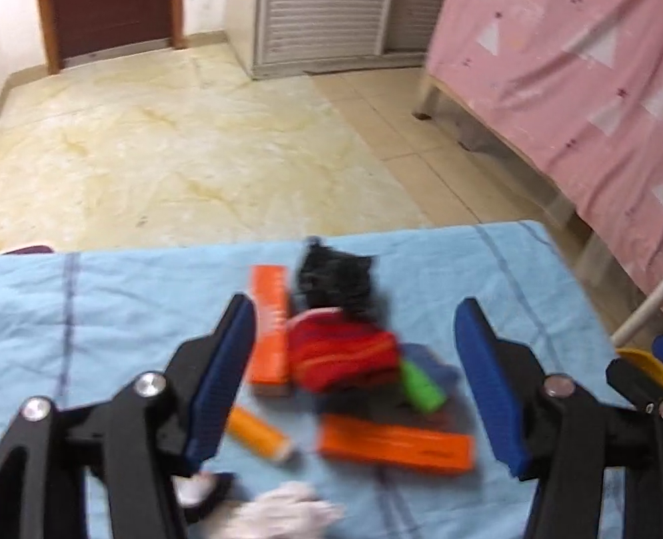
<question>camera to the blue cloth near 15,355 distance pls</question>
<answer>9.3 inches</answer>
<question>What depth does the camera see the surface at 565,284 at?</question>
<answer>13.7 inches</answer>
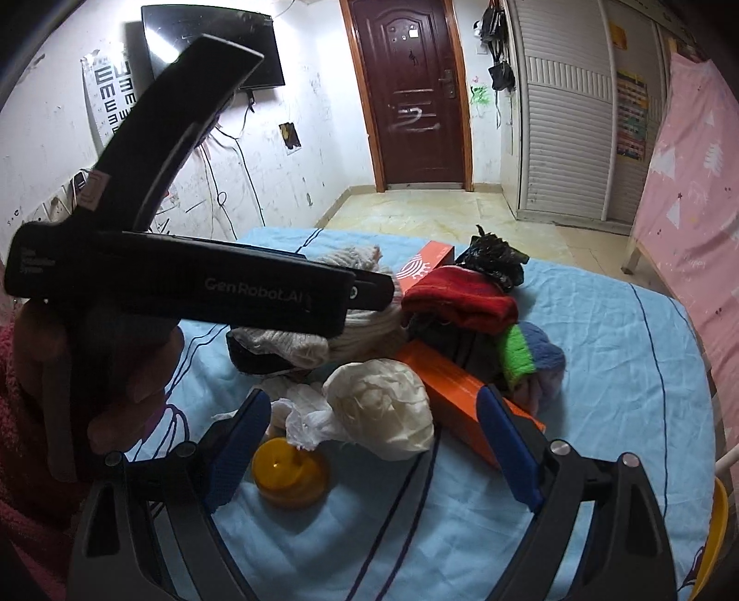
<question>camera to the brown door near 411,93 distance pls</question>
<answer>72.5 inches</answer>
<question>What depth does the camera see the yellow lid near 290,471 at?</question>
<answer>4.7 inches</answer>
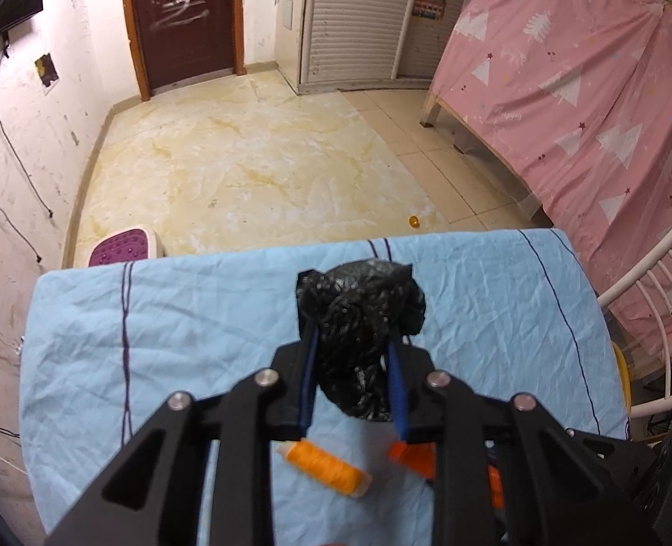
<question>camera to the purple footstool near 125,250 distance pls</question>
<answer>35.3 inches</answer>
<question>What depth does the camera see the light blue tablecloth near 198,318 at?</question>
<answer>7.2 inches</answer>
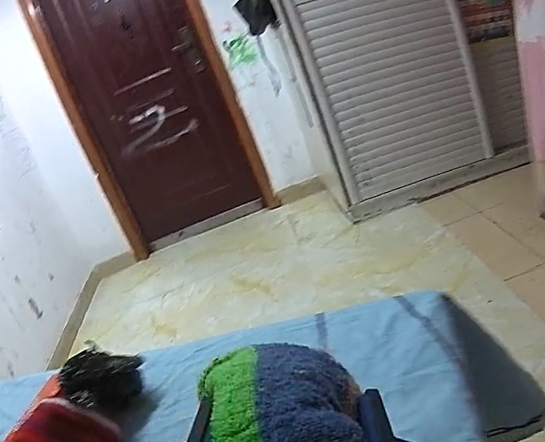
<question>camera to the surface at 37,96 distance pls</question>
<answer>95.2 inches</answer>
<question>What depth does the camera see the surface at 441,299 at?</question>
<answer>12.2 inches</answer>
